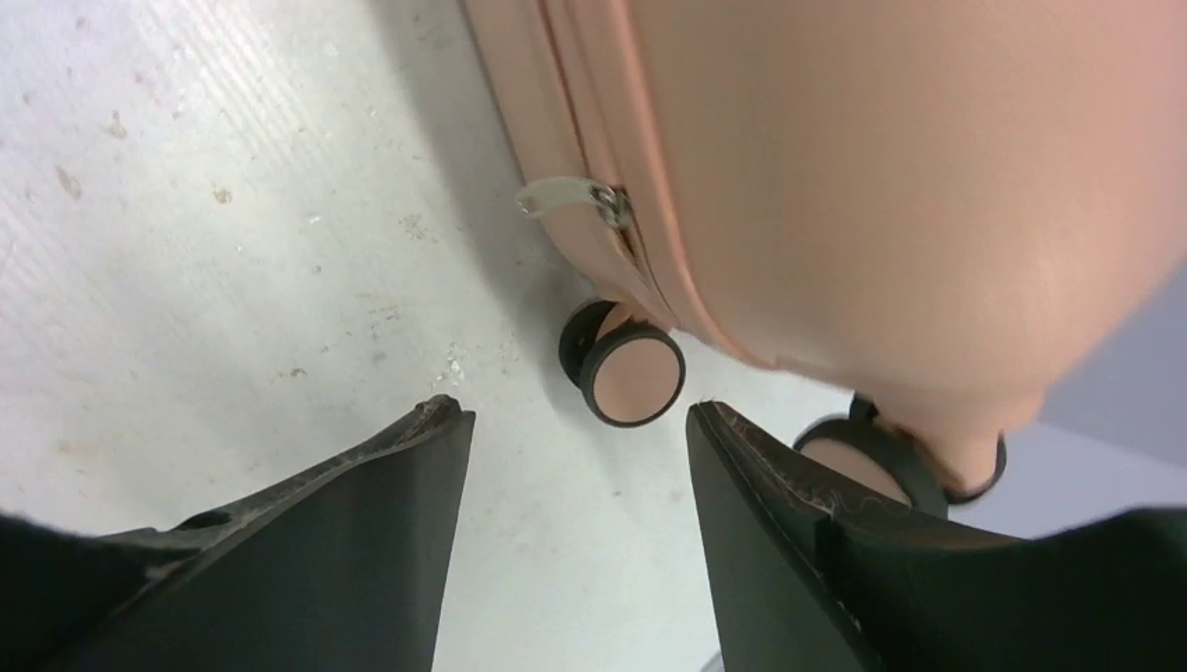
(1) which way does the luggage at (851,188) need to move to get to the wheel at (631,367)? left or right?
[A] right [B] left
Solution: [B] left
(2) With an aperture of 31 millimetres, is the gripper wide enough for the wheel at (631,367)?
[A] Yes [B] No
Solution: [B] No
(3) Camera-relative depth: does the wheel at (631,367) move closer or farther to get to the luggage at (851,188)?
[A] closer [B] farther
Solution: [A] closer
